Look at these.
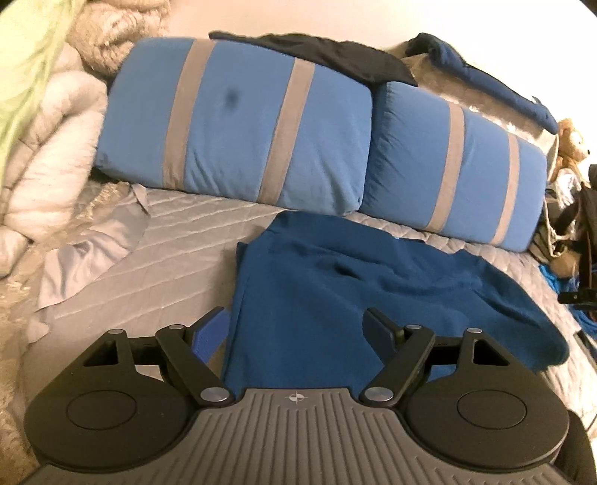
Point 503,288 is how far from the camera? 42.1 centimeters
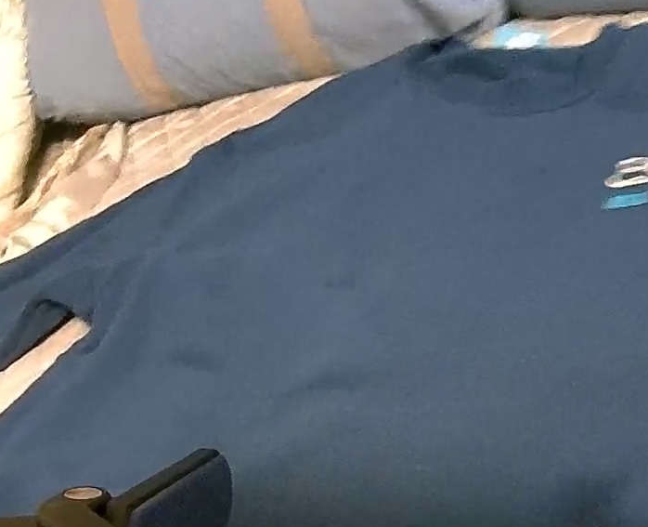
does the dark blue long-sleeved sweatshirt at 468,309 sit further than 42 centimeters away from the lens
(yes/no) no
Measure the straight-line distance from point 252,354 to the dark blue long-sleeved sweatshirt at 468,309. 11.0 centimeters
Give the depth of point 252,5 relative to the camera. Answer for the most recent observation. 61.7 centimeters
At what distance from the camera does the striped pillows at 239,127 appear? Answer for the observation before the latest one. 46.3 centimeters
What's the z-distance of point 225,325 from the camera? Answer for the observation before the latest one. 12.5 centimeters
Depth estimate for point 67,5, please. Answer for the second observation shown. 71.0 centimeters
